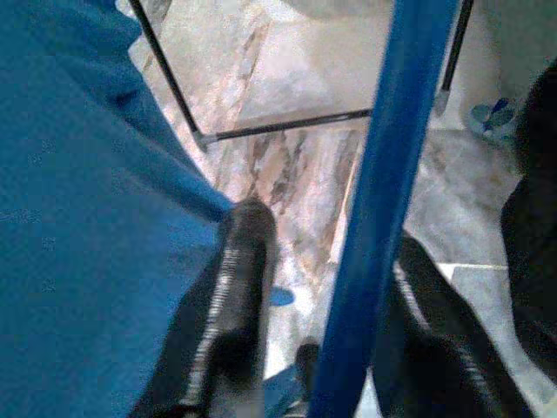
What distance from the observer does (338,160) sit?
2.596 feet

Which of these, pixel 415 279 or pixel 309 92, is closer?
pixel 415 279

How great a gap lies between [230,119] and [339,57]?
310mm

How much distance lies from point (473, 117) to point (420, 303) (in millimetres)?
817

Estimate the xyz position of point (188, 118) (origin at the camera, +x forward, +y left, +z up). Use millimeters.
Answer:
(782, 202, 192)

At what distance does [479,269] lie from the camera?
0.678m

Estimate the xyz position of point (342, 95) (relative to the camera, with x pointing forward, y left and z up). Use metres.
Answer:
(0.833, -0.150, 0.260)

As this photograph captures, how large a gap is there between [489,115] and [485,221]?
0.753 feet

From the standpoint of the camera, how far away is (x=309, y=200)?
78.4 centimetres

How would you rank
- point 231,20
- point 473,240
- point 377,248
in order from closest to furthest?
point 377,248 → point 473,240 → point 231,20

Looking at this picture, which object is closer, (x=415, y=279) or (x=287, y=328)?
(x=415, y=279)

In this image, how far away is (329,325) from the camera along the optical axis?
0.202 ft

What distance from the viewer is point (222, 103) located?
0.897 m

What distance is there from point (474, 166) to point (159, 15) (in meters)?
0.906

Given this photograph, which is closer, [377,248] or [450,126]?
[377,248]

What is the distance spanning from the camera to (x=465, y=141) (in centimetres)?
74.9

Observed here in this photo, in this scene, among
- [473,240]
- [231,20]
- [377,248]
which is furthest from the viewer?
[231,20]

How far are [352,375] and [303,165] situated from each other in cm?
75.6

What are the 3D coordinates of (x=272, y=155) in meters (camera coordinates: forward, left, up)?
(0.839, 0.015, 0.119)

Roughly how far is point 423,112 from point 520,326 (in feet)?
2.442

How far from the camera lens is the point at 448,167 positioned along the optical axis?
74.2 centimetres

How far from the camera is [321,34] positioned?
0.886m

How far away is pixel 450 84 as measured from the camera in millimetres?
781
